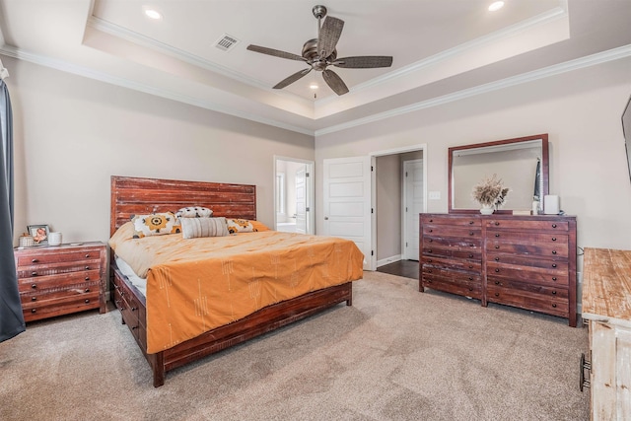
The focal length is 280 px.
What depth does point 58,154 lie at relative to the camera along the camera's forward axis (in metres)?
3.18

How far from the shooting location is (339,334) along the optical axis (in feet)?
8.26

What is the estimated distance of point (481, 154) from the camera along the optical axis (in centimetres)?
372

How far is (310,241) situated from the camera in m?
3.00

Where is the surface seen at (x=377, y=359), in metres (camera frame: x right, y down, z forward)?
(0.47, 1.13, 2.11)

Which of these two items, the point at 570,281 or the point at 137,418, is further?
the point at 570,281

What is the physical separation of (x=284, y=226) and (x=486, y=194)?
5.28 m

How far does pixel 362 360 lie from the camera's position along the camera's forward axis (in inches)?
82.6

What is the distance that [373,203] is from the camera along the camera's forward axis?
16.5 feet

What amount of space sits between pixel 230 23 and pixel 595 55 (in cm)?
381

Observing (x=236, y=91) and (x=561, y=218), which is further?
(x=236, y=91)

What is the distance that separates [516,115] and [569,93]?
0.51 meters

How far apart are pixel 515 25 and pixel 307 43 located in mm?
2152

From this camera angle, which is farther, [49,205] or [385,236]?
[385,236]

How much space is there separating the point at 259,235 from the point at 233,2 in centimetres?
248

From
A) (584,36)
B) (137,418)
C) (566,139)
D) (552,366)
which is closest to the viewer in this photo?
(137,418)

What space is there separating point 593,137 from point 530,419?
2986 mm

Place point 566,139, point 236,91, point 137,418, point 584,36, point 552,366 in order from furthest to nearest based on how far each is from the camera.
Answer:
point 236,91, point 566,139, point 584,36, point 552,366, point 137,418

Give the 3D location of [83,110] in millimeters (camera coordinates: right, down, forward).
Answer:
(-2777, -1191, 3326)

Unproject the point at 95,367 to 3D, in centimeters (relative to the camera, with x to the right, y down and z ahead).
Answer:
(-160, 114, 201)

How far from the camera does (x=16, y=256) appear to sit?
259cm

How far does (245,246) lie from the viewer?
262cm

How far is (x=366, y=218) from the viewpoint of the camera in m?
5.07
